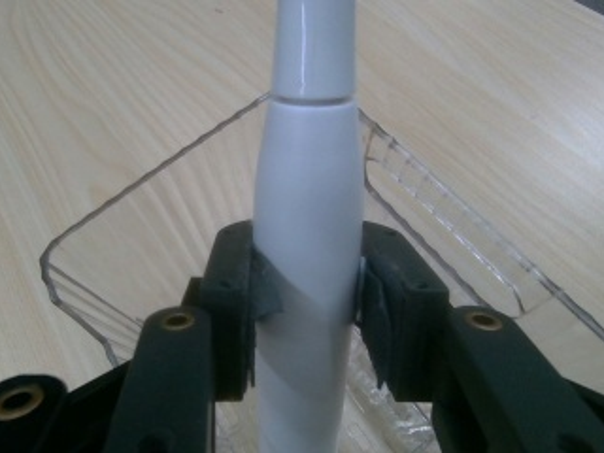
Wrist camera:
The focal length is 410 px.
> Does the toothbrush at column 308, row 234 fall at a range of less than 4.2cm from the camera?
No
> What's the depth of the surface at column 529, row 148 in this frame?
25.1cm
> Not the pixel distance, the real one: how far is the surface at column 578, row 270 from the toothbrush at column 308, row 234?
18.6cm
